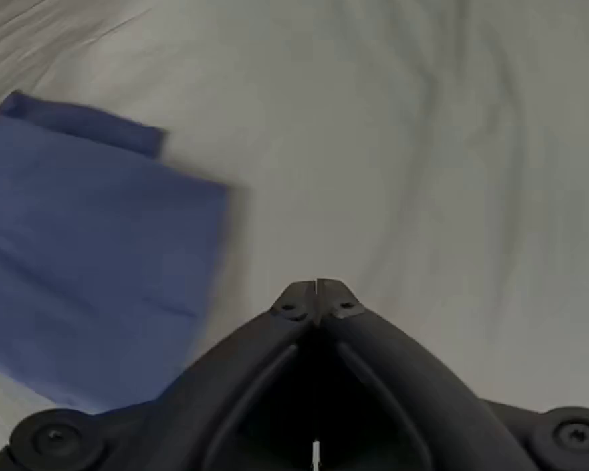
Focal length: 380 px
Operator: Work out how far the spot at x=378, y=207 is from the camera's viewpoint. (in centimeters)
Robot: The camera is 29.3cm from the spot at x=378, y=207.
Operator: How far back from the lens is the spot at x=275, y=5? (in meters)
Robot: The spot at x=275, y=5 sits about 0.343m away.
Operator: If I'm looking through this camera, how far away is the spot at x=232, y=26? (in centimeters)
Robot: Roughly 32.1cm from the viewpoint.
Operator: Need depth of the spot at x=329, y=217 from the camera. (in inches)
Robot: About 11.1in from the camera.
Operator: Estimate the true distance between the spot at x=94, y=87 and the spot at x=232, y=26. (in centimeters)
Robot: The distance is about 14.5cm.
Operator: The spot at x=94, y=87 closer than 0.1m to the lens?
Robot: No
